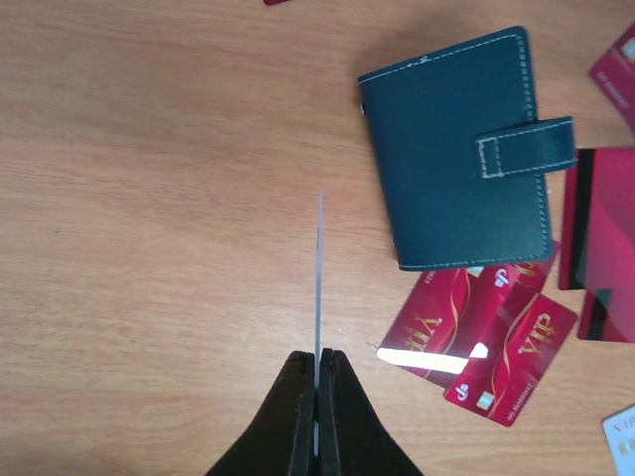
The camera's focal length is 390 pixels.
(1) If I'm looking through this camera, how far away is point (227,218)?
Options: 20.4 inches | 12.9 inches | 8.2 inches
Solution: 8.2 inches
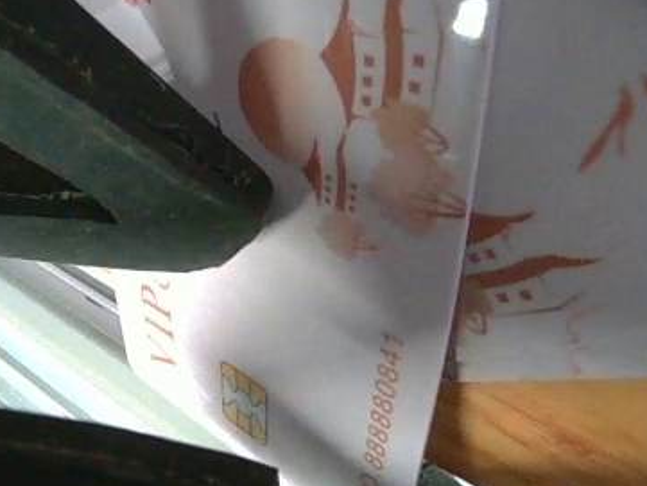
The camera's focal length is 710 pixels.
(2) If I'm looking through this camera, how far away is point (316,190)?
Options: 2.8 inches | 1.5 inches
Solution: 2.8 inches
